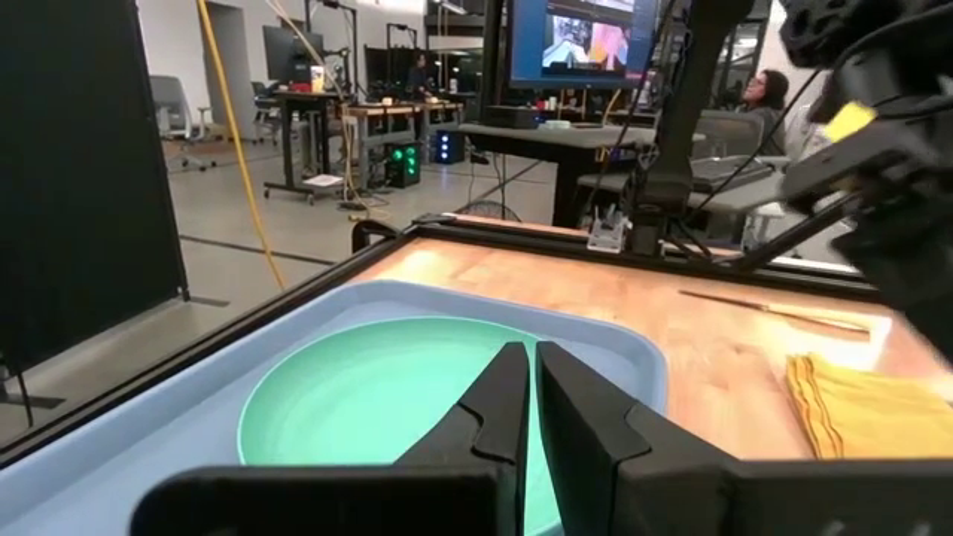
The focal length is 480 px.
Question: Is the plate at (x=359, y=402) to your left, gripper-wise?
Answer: Yes

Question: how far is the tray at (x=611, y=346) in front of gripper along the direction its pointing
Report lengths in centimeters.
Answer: That'd be 35.6cm.

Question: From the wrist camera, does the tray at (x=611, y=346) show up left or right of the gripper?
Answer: The answer is right.

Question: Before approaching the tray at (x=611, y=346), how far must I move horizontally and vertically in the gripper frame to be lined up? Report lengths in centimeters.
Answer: Shift 12.6cm to the right and 18.9cm down.

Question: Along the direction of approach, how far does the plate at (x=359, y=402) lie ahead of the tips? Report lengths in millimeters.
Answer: The plate at (x=359, y=402) is 235mm ahead.

